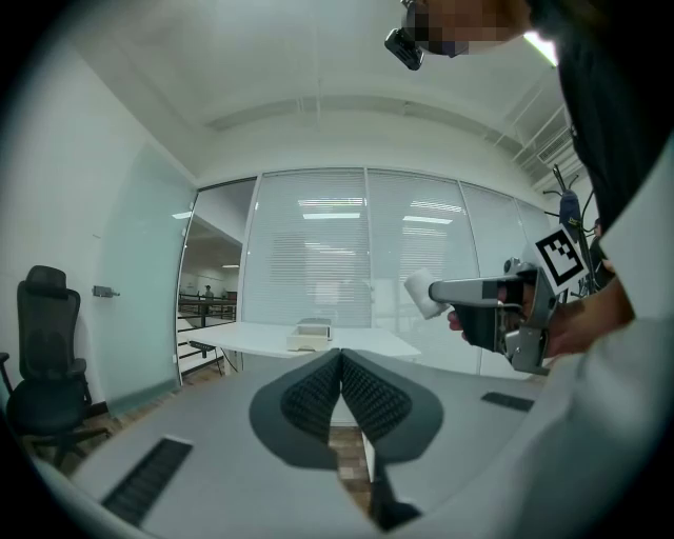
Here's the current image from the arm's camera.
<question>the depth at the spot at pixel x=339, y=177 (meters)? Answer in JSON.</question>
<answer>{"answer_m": 1.392}</answer>
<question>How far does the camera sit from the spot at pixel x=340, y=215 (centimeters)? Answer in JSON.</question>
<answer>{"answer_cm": 131.6}</answer>
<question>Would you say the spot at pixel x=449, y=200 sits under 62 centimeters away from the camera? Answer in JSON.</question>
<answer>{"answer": false}</answer>
